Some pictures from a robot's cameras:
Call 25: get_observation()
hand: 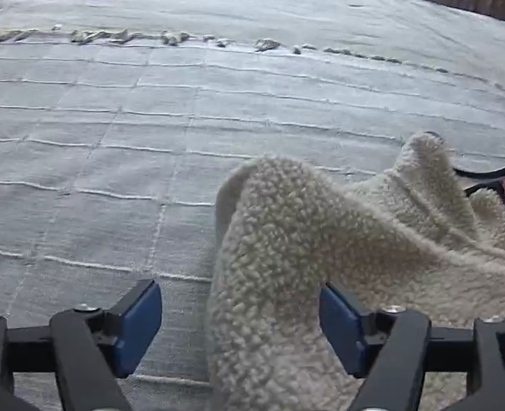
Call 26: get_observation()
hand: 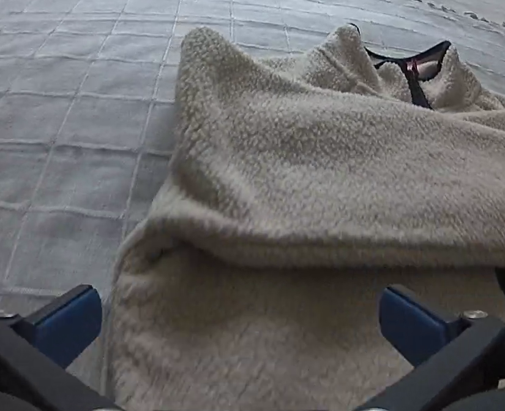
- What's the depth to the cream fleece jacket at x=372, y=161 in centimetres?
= 33.1
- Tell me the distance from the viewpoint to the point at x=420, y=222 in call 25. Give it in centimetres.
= 30.2
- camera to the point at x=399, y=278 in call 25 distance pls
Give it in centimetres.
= 23.1
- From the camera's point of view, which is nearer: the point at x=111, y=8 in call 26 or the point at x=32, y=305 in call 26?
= point at x=32, y=305 in call 26
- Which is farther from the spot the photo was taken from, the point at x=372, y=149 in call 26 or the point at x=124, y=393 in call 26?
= point at x=372, y=149 in call 26
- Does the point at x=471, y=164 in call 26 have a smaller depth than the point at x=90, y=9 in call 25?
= yes
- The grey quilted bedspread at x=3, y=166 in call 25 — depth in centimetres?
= 32.0
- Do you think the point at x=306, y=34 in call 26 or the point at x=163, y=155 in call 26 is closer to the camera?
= point at x=163, y=155 in call 26
